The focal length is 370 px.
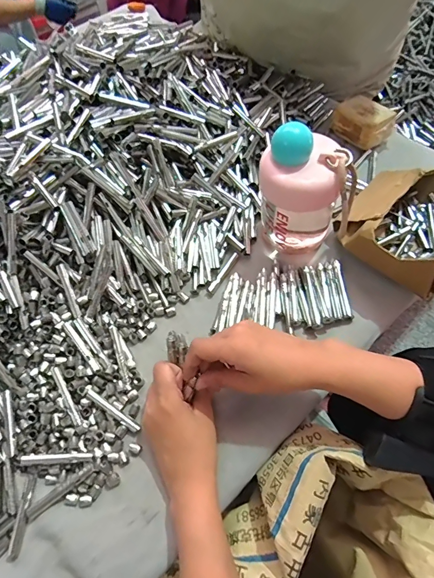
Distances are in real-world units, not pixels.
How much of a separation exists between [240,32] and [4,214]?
48.0cm

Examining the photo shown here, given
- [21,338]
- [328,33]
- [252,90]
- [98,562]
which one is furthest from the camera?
[252,90]

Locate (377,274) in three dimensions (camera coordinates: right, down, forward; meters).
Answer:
(0.195, -0.018, 0.447)

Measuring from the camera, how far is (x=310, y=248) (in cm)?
48.7

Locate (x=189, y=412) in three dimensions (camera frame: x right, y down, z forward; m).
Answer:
(-0.026, 0.117, 0.347)

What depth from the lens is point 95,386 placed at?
0.401m

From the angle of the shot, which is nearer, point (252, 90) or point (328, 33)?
point (328, 33)

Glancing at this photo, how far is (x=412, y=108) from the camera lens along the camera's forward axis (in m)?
0.835

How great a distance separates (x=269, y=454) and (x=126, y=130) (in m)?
0.441

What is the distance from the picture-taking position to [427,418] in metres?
0.312

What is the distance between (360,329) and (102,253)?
0.322 metres

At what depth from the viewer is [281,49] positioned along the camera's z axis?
0.585 meters

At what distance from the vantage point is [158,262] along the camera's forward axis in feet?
1.498

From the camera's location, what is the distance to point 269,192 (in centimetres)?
39.7

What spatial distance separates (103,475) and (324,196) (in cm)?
35.8

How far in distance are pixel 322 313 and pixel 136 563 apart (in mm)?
304

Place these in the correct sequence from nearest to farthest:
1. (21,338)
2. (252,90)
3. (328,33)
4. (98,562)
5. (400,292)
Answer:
(98,562)
(21,338)
(400,292)
(328,33)
(252,90)

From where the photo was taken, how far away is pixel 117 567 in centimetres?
32.3

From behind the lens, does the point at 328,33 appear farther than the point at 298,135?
Yes

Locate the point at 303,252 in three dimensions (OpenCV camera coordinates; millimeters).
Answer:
(113, -47, 480)

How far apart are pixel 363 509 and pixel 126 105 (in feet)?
1.881

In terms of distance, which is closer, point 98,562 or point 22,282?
point 98,562

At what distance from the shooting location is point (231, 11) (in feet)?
1.906
